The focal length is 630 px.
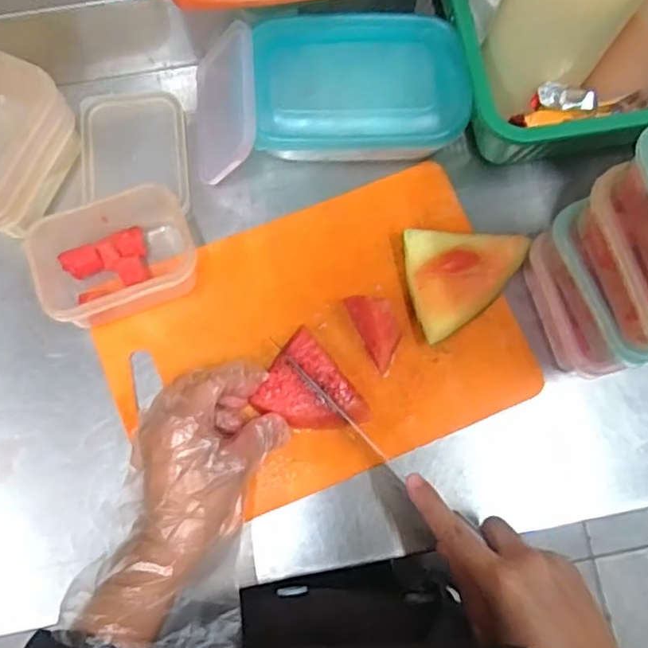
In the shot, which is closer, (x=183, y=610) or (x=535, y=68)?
(x=183, y=610)

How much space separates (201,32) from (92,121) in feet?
0.368

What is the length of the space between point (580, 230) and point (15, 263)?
15.32 inches

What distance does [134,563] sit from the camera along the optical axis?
35.7 cm

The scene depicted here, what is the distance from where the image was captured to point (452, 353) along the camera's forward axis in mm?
470

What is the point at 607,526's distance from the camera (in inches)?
49.99

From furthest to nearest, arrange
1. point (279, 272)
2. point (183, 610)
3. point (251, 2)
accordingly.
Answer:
point (279, 272) → point (251, 2) → point (183, 610)

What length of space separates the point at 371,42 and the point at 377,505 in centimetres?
34.5

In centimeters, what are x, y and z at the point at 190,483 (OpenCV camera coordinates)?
(-8.3, 9.9, 39.2)

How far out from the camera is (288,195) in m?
0.514

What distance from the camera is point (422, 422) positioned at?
461 millimetres

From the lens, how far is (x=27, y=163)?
16.91 inches

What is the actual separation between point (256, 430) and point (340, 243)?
0.156 metres

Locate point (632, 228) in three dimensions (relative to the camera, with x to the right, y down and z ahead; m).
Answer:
(0.167, -0.052, 0.342)

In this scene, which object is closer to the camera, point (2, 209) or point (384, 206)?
point (2, 209)

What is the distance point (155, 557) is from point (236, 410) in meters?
0.118

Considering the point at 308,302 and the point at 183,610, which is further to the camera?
the point at 308,302

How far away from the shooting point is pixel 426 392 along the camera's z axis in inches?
18.31

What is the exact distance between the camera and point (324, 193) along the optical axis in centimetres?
51.4

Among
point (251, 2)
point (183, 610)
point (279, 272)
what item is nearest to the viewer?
point (183, 610)

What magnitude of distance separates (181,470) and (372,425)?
0.142 meters

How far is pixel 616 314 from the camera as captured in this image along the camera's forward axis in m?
0.375

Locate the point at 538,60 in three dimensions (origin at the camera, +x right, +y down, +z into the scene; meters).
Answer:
(0.145, -0.179, 0.428)
